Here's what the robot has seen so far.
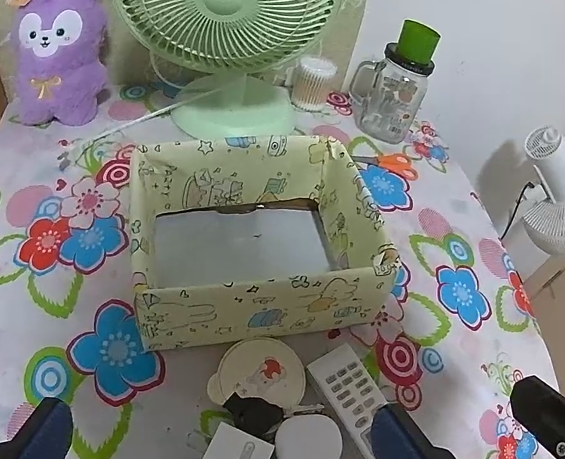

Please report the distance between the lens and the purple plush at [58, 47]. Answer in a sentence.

From the lens, the purple plush at [58, 47] is about 39.4 cm away.

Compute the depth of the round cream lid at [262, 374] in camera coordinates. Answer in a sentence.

The depth at the round cream lid at [262, 374] is 30.1 cm.

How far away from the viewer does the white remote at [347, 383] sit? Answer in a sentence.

Along the camera's viewing axis, the white remote at [347, 383] is 30.1 cm out.

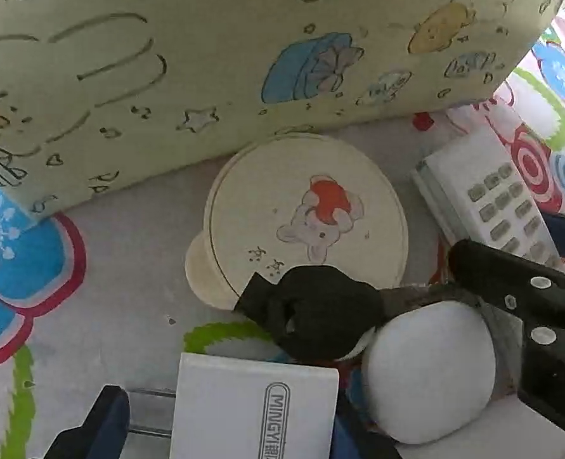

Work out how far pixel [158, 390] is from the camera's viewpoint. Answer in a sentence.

From where the picture was taken, pixel [158, 390] is about 11.5 cm away.

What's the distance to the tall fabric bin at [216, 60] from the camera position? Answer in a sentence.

The distance between the lens and the tall fabric bin at [216, 60] is 8.5 cm.

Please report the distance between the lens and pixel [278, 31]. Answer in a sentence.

Pixel [278, 31] is at a depth of 8.2 cm.

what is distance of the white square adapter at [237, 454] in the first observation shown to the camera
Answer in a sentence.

The image puts the white square adapter at [237, 454] in the first observation shown at a depth of 24.3 cm.

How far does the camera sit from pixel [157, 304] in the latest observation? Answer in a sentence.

Looking through the camera, pixel [157, 304] in the latest observation is about 12.4 cm away.

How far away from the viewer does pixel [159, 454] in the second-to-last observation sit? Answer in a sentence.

The depth of pixel [159, 454] in the second-to-last observation is 24.9 cm.

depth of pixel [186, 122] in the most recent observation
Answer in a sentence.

Pixel [186, 122] in the most recent observation appears at a camera distance of 10.5 cm.

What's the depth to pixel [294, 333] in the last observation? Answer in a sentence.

From where the picture was taken, pixel [294, 333] in the last observation is about 11.5 cm away.

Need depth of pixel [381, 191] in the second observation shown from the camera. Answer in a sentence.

The distance between the camera and pixel [381, 191] in the second observation shown comes out to 14.3 cm.

